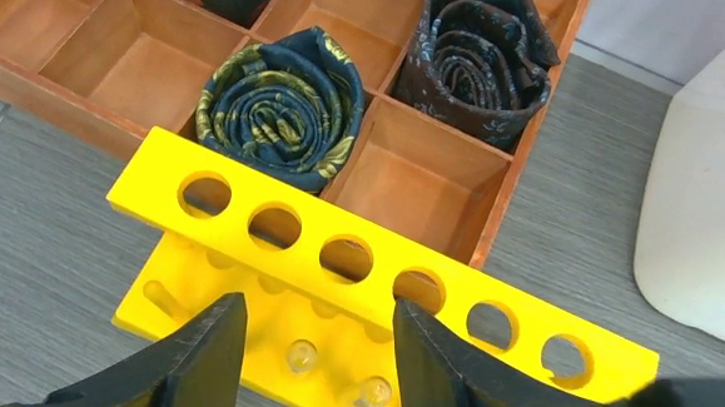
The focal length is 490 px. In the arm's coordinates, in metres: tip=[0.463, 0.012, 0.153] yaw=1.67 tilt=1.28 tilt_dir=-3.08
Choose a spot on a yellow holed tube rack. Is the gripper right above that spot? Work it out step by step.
Yellow holed tube rack: at (319, 273)
Where the gripper would land: (292, 367)
Error right in the image ≈ 0.004 m
Error up in the image ≈ 0.024 m
Image right, in the arm's axes = (cos(yaw), sin(yaw)) = (cos(1.67), sin(1.67)) = (-0.099, 0.995)
Image up, in the arm's axes = (-sin(yaw), cos(yaw)) = (-0.995, -0.099)
Move = error right · image right + error up · image up = 0.004 · (-0.099, 0.995) + 0.024 · (-0.995, -0.099) = (-0.024, 0.002) m
Target = tip + move = (0.463, 0.012) + (-0.024, 0.002) = (0.439, 0.014) m
Distance to move = √((-0.024)² + 0.002²) = 0.024 m
Lined up (within 0.02 m)? 0.024 ≥ 0.02, so no
